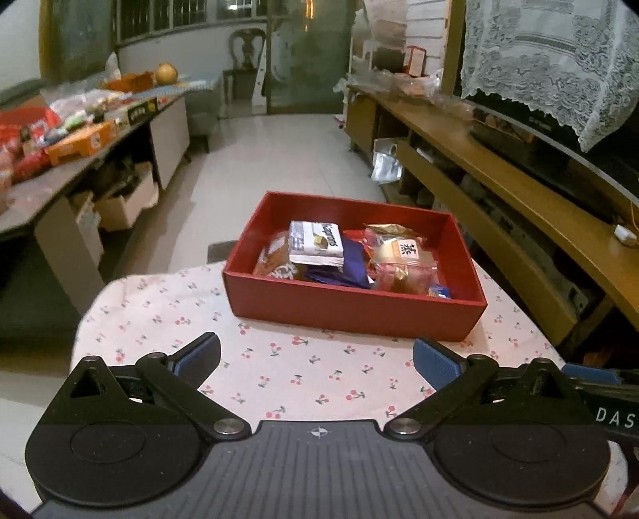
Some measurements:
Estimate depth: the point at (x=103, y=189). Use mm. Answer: 690
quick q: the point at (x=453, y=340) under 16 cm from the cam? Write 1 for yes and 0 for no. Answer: 0
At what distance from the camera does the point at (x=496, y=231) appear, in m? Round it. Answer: 0.46
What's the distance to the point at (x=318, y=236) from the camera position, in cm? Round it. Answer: 34
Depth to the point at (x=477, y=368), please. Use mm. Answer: 84
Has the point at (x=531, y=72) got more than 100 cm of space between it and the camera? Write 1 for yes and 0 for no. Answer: 0
